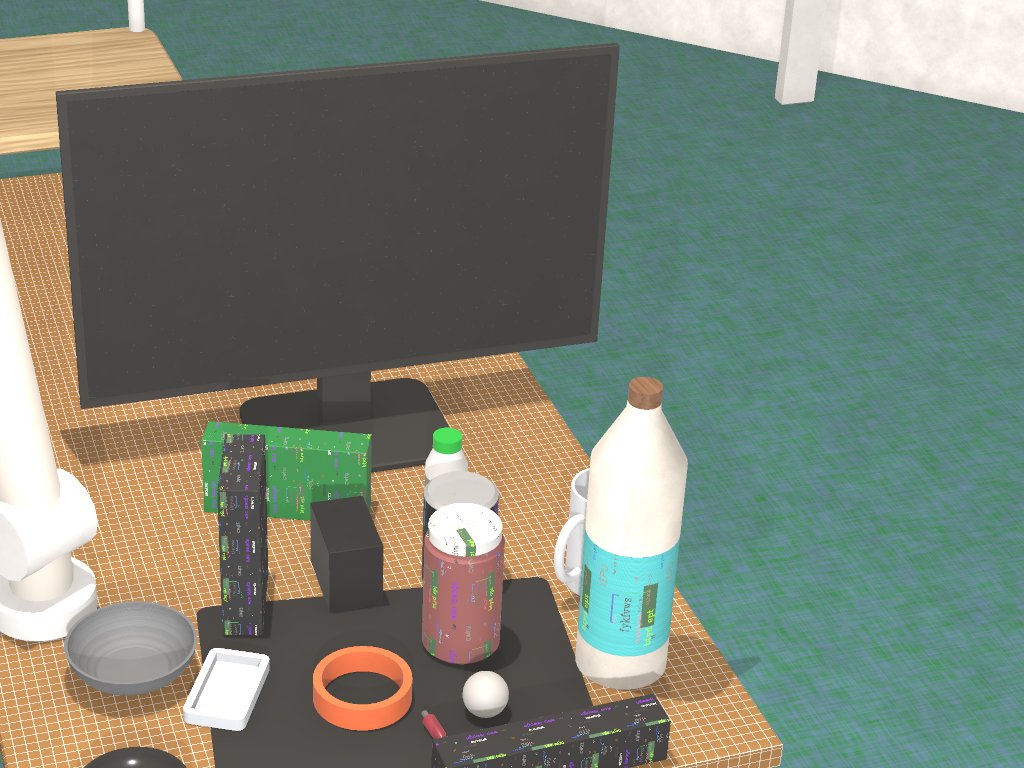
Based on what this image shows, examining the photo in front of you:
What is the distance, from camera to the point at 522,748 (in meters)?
1.79

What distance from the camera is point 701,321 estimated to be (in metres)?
3.79

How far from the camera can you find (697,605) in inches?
120.56

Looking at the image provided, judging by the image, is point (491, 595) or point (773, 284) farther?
point (773, 284)

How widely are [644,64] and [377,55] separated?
628 mm

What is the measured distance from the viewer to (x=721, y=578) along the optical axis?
10.243ft

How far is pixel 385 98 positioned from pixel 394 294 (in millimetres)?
231

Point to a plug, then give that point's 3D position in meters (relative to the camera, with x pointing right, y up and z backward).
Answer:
(433, 725), at (-0.071, -0.311, -1.865)

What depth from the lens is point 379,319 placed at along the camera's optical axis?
2.23 meters

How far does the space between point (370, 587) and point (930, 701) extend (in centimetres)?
117.2

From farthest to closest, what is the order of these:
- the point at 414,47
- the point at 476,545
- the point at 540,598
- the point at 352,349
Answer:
1. the point at 414,47
2. the point at 352,349
3. the point at 540,598
4. the point at 476,545

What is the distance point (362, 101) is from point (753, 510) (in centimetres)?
140.0

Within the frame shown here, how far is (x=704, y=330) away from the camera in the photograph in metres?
3.77

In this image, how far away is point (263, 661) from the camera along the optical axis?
6.332ft

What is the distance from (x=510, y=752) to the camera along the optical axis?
1.79 metres

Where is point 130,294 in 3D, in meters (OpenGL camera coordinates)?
(-0.394, 0.092, -2.114)

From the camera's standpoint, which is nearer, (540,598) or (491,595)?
(491,595)

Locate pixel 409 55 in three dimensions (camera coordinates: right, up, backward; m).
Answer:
(-0.241, 0.771, -4.809)
